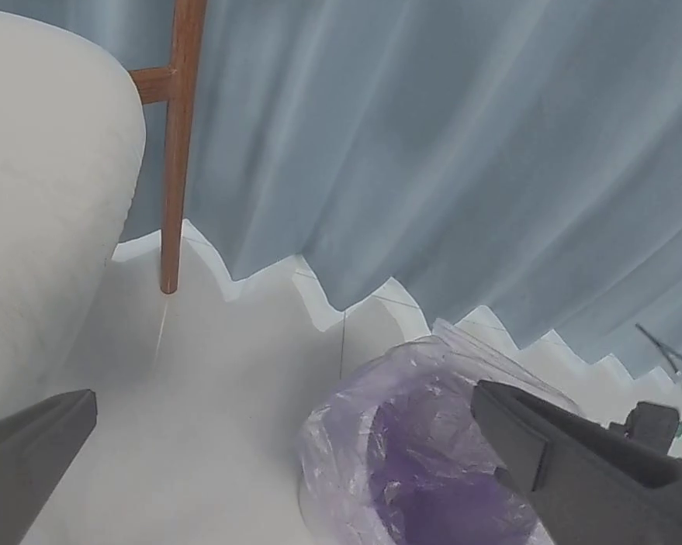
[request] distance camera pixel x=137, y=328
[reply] 563 mm.
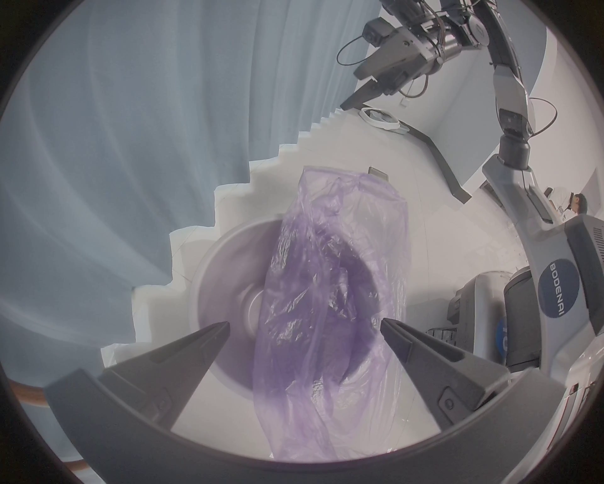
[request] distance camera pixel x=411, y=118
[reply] 1436 mm.
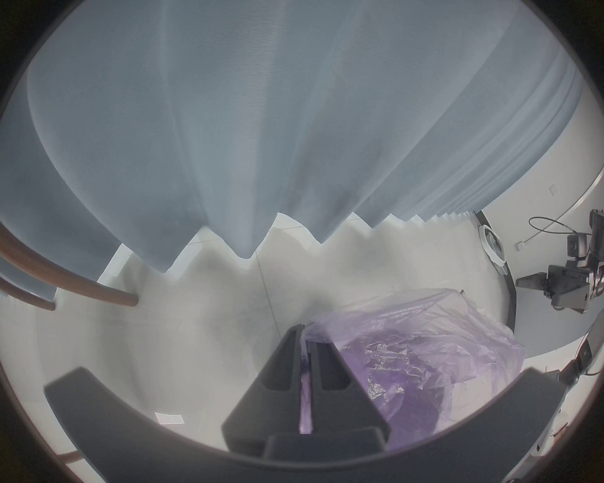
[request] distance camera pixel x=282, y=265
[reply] 406 mm.
